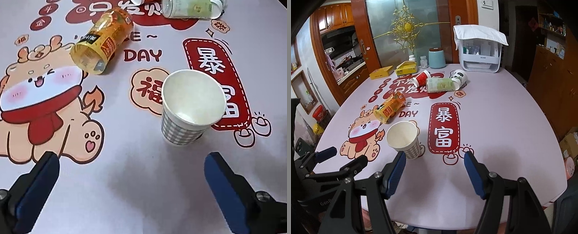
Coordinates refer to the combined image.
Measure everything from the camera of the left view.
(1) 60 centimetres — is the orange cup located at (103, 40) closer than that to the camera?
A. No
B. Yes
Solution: B
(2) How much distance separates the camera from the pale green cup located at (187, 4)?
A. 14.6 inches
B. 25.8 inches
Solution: A
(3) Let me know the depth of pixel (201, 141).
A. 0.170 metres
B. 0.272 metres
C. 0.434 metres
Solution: B
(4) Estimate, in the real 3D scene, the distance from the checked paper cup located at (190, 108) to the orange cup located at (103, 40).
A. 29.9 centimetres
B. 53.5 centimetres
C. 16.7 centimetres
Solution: C
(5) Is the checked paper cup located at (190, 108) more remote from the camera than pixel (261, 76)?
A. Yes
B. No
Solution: B
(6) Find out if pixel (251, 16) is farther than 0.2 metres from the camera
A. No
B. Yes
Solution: B
